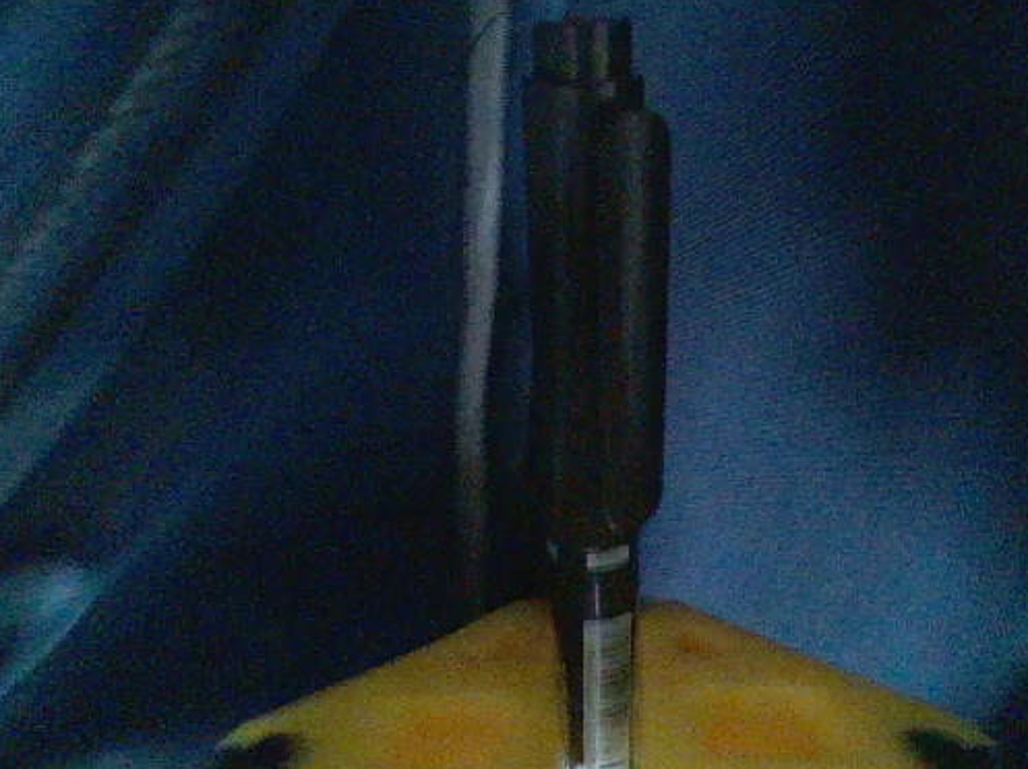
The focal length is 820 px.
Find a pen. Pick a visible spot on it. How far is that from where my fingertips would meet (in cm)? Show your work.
Where the fingertips would meet: at (596, 649), depth ≈ 9.3 cm
Pen: at (596, 317), depth ≈ 7.5 cm
Forward = object depth − fingertip depth = 7.5 − 9.3 = -1.8 cm
Right of the fingertips ≈ 0.0 cm
Down from the fingertips ≈ -3.7 cm
Straight-line distance = √(forward² + right² + down²) = √((-1.8)² + 0.0² + (-3.7)²) = 4.1 cm
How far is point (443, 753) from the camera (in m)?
0.06
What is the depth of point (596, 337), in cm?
7.5
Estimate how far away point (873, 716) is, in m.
0.06
